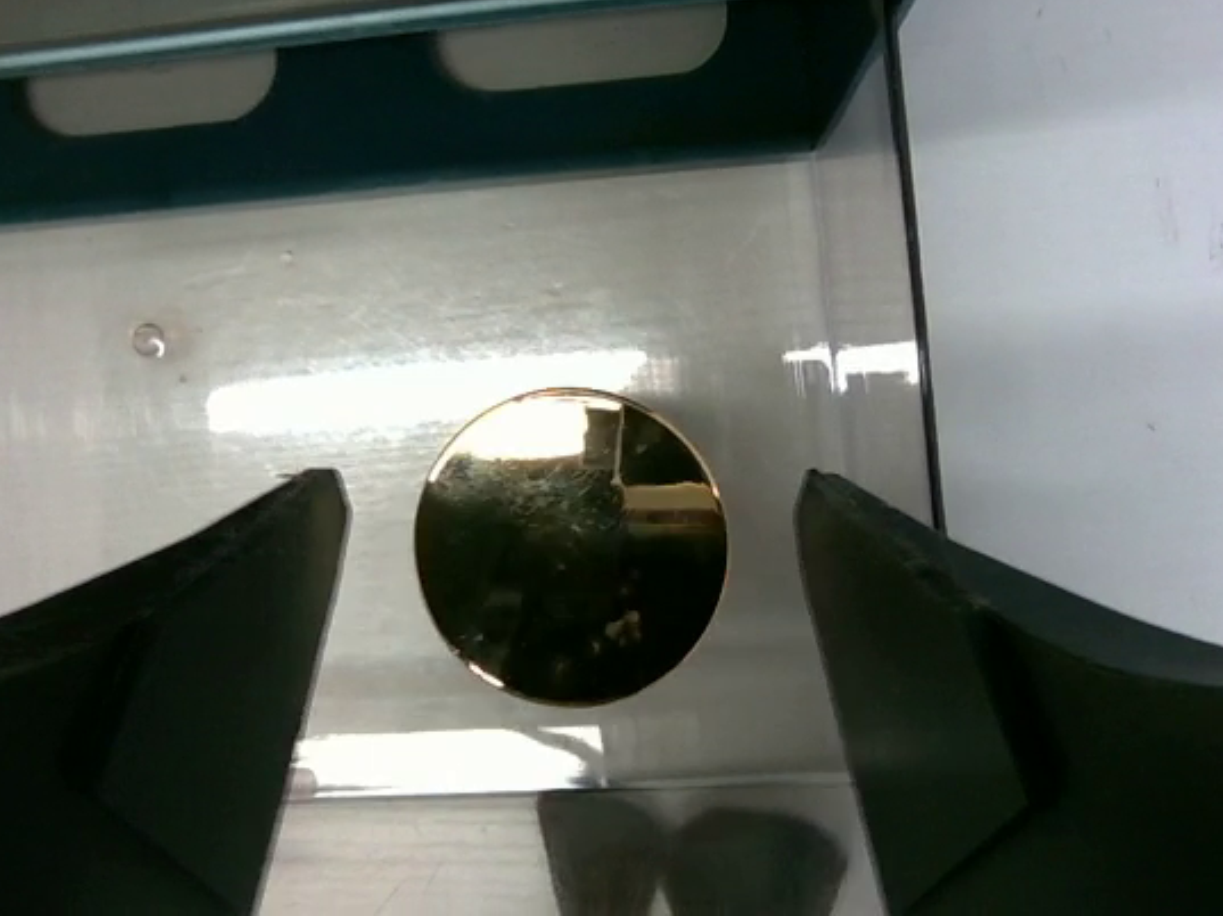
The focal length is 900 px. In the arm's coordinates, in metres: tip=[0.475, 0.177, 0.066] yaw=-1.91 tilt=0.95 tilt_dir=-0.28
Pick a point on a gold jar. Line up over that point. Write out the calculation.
Gold jar: pixel (570, 545)
Where the gripper would land: (568, 490)
Error right in the picture ≈ 0.000 m
Error up in the picture ≈ -0.009 m
Picture right, in the arm's axes = (cos(yaw), sin(yaw)) = (cos(-1.91), sin(-1.91)) = (-0.333, -0.943)
Picture up, in the arm's axes = (-sin(yaw), cos(yaw)) = (0.943, -0.333)
Move = error right × picture right + error up × picture up = 0.000 × (-0.333, -0.943) + (-0.009) × (0.943, -0.333) = (-0.008, 0.003) m
Target = tip + move = (0.475, 0.177) + (-0.008, 0.003) = (0.467, 0.180) m
Length of the move = √((-0.008)² + 0.003²) = 0.009 m
Lined up before moving (within 0.02 m)? 0.009 < 0.02, so yes
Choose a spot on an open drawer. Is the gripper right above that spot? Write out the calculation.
Open drawer: pixel (74, 393)
Where the gripper would land: (568, 490)
Error right in the picture ≈ -0.130 m
Error up in the picture ≈ 0.022 m
Picture right, in the arm's axes = (cos(yaw), sin(yaw)) = (cos(-1.91), sin(-1.91)) = (-0.333, -0.943)
Picture up, in the arm's axes = (-sin(yaw), cos(yaw)) = (0.943, -0.333)
Move = error right × picture right + error up × picture up = -0.130 × (-0.333, -0.943) + 0.022 × (0.943, -0.333) = (0.064, 0.115) m
Target = tip + move = (0.475, 0.177) + (0.064, 0.115) = (0.539, 0.292) m
Length of the move = √(0.064² + 0.115²) = 0.132 m
Lined up (within 0.02 m)? 0.132 ≥ 0.02, so no
